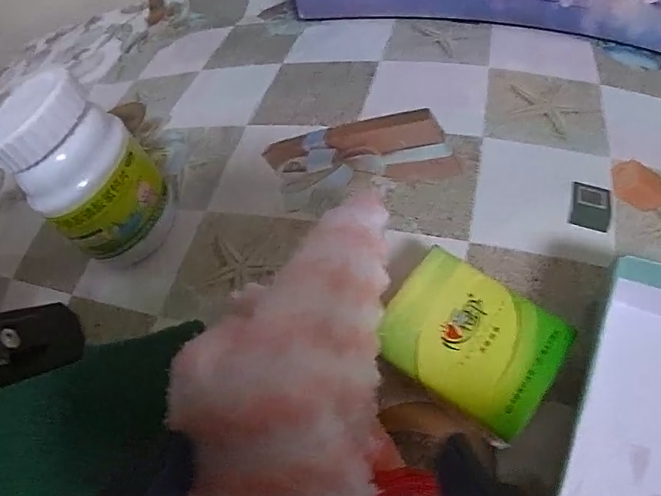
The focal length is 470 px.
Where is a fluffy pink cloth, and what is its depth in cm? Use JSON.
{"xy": [272, 394], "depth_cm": 10.6}
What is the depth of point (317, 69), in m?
0.266
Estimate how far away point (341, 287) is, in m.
0.130
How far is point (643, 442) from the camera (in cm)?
13.3
